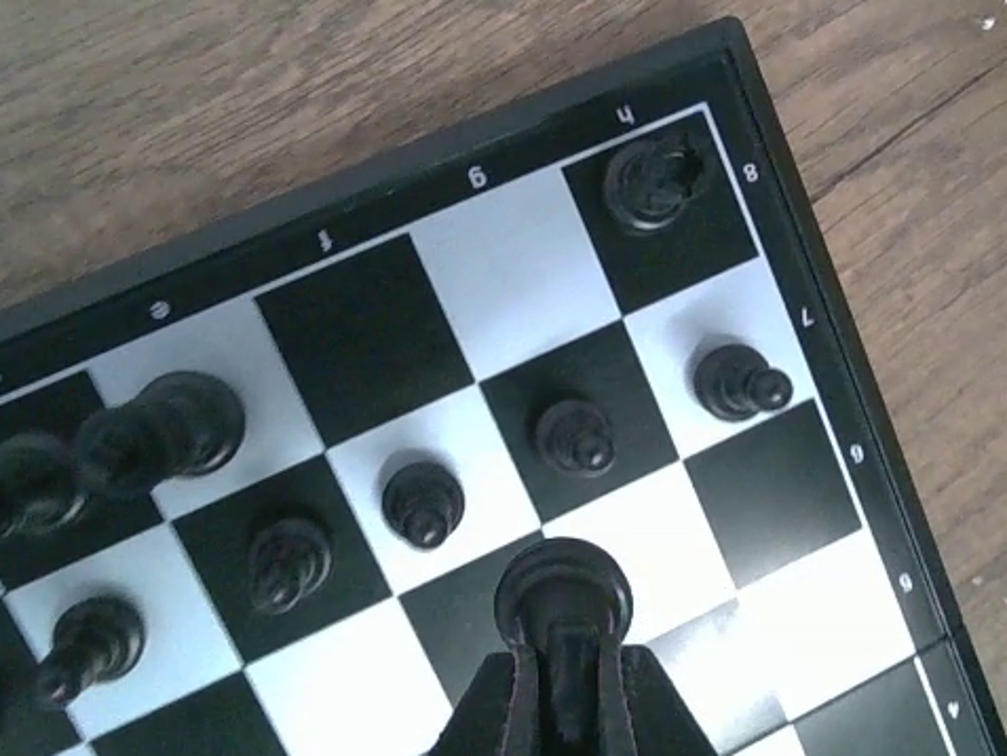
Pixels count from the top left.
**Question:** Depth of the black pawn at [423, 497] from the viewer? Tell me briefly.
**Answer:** About 15.6 centimeters.

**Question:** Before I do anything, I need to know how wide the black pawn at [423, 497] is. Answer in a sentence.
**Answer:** I'd estimate 1.5 centimeters.

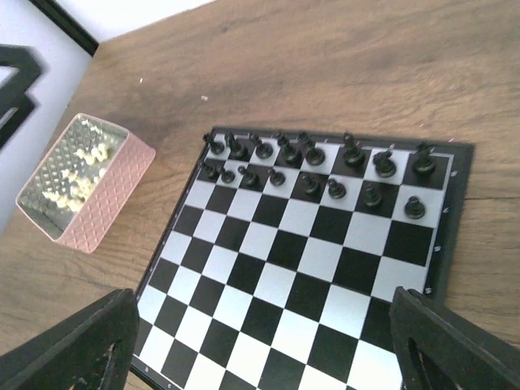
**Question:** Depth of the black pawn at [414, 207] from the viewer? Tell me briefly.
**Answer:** About 24.1 centimeters.

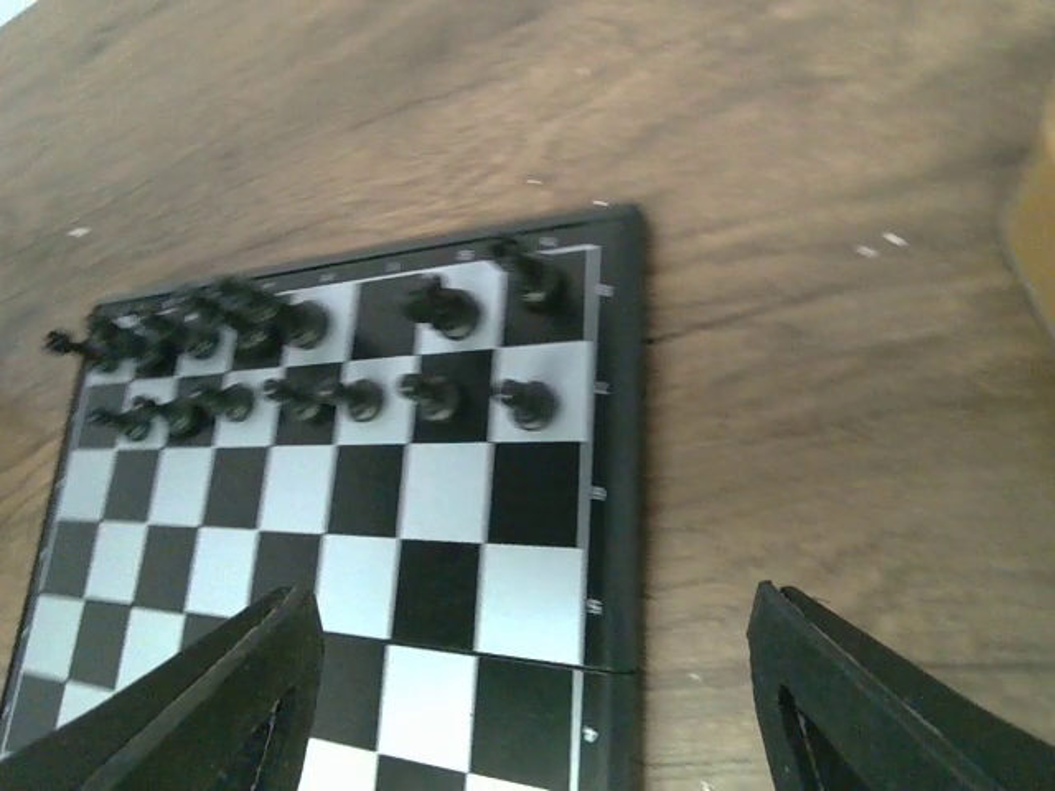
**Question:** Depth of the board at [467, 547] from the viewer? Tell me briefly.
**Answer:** About 20.1 centimeters.

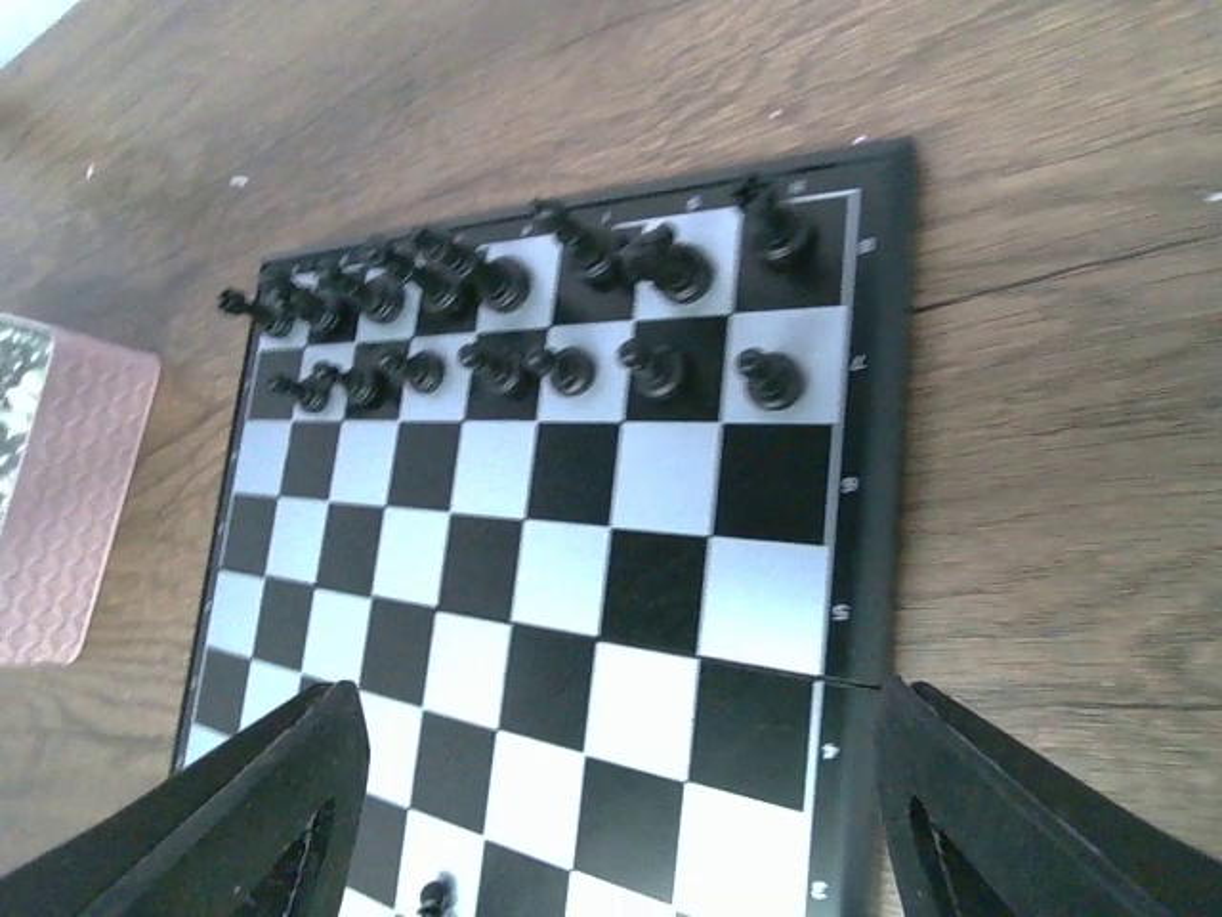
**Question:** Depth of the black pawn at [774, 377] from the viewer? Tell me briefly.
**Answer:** About 19.2 centimeters.

